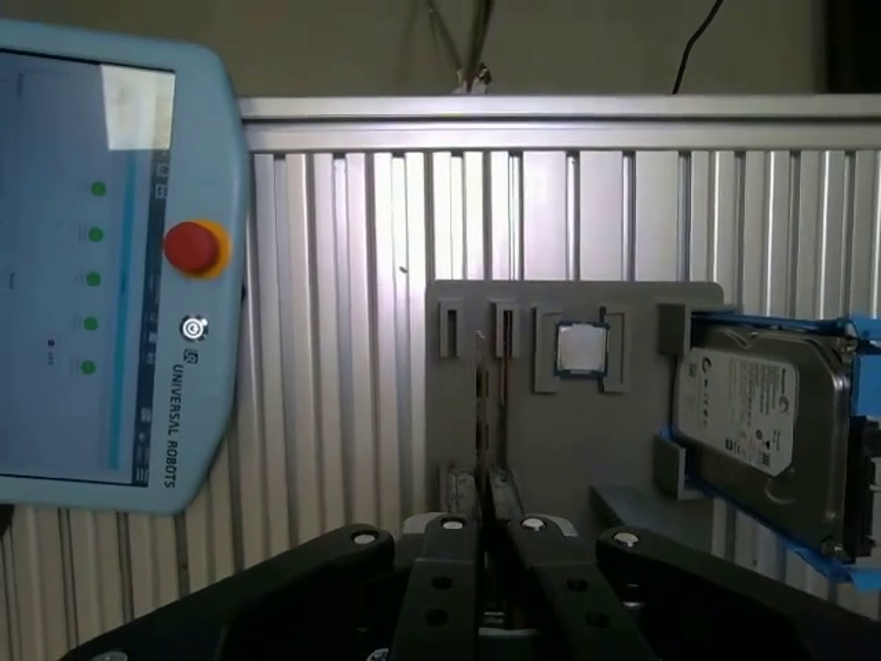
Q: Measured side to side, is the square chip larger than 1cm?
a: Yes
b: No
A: a
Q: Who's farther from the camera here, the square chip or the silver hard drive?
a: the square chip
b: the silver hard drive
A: a
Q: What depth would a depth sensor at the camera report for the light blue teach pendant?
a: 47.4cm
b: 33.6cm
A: b
